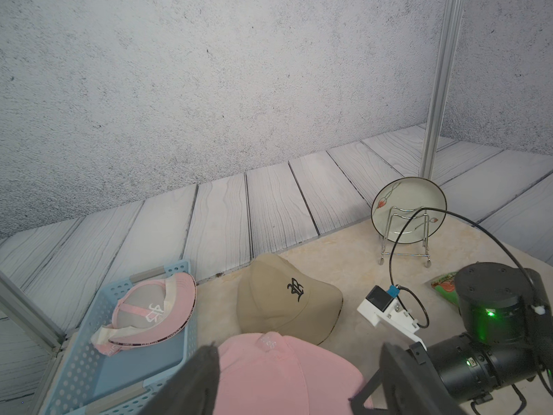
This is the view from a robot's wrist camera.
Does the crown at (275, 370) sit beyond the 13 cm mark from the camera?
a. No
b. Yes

b. Yes

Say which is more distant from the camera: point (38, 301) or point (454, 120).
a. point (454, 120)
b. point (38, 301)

a. point (454, 120)

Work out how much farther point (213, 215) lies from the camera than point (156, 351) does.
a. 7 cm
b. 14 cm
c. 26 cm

b. 14 cm

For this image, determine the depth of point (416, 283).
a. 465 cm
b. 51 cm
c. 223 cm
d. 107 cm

b. 51 cm

